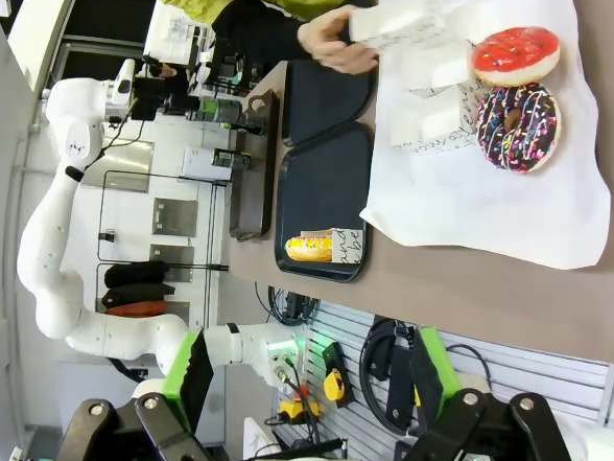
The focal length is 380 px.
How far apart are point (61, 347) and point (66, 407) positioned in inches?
27.52

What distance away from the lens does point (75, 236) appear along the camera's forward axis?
130.32 inches

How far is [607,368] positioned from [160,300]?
3.707m

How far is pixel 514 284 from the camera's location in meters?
0.333

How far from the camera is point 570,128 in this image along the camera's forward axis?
0.868 feet

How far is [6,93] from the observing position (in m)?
2.375

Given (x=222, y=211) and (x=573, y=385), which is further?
(x=222, y=211)

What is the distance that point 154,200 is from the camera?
358.8 centimetres

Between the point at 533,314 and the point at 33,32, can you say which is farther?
the point at 33,32

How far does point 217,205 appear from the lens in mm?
3802

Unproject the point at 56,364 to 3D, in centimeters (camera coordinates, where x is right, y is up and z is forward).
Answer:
(-259.7, -139.0, 319.8)

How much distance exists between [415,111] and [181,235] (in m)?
3.545

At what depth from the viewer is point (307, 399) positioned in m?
0.898

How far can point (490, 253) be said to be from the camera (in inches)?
14.26

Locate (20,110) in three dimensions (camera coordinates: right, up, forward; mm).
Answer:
(-2698, 1153, 2751)

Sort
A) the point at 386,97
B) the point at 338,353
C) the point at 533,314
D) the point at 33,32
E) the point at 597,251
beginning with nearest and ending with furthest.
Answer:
the point at 597,251, the point at 533,314, the point at 386,97, the point at 338,353, the point at 33,32

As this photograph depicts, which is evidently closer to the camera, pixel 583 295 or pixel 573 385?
pixel 583 295

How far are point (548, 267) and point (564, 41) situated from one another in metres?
0.209

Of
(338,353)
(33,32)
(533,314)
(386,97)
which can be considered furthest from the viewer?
(33,32)

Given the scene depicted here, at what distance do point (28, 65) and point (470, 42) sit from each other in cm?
412.2

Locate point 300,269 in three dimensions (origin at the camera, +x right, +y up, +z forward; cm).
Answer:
(-1.2, -7.2, 71.1)

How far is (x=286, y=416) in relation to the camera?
0.895m

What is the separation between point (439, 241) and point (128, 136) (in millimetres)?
3782
